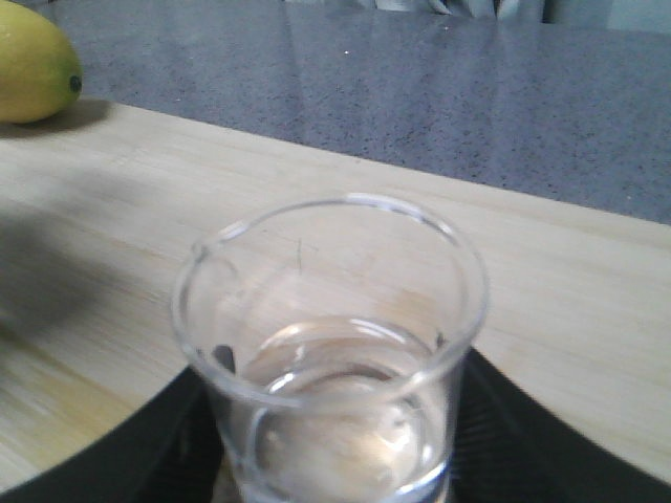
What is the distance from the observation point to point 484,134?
0.29 m

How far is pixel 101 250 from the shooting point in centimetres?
19.0

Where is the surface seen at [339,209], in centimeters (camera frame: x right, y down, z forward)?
(0.0, -1.3, 20.6)

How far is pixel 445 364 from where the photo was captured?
0.352 ft

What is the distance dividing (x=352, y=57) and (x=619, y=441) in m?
0.36

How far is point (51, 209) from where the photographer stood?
215 mm

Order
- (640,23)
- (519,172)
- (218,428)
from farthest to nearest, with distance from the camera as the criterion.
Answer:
1. (640,23)
2. (519,172)
3. (218,428)

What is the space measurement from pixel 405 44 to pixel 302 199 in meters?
0.28

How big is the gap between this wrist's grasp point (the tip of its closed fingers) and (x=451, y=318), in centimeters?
4.9

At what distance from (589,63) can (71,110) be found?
0.35m

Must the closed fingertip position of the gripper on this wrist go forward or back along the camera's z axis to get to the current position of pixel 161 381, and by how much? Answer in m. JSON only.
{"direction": "forward", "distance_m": 0.022}

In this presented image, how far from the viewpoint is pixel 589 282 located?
160 mm

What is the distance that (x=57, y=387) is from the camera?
0.14 meters

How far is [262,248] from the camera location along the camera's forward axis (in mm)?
193

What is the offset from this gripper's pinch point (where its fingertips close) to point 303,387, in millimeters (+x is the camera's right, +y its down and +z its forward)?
(-10, 5, 12)

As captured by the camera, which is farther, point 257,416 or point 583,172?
point 583,172

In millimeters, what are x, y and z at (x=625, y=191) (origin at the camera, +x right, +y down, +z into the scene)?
(129, -22, 233)

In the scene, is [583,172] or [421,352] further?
[583,172]

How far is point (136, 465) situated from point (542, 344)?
11.0 cm

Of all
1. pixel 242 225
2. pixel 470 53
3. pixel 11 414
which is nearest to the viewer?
pixel 11 414

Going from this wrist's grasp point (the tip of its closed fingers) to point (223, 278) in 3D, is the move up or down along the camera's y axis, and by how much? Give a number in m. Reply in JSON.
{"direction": "up", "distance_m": 0.019}

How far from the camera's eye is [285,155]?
241 millimetres

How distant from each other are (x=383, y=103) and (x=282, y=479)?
27.0 centimetres

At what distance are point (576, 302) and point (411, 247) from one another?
0.180 ft

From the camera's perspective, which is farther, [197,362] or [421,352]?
[421,352]

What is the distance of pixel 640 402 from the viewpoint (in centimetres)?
12.5

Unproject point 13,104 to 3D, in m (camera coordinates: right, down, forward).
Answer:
(-0.168, -0.070, 0.266)
